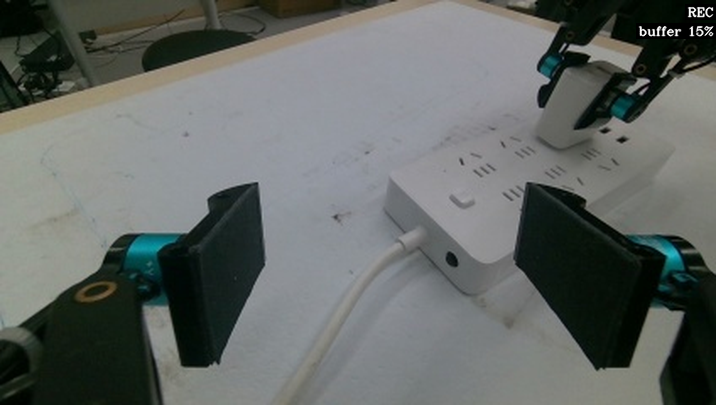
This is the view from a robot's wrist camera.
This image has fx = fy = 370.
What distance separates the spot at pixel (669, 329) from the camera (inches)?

7.5 in.

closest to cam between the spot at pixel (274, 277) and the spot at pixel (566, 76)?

The spot at pixel (274, 277).

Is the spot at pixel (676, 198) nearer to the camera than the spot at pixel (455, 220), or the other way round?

The spot at pixel (455, 220).

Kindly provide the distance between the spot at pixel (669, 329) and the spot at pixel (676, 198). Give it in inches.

5.4 in.

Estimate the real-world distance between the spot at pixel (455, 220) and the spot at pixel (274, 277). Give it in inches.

4.1 in.

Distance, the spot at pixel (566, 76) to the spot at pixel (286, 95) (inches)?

9.4 in.

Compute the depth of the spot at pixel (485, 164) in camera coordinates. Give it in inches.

9.6 in.

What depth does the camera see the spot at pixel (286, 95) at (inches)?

14.1 in.

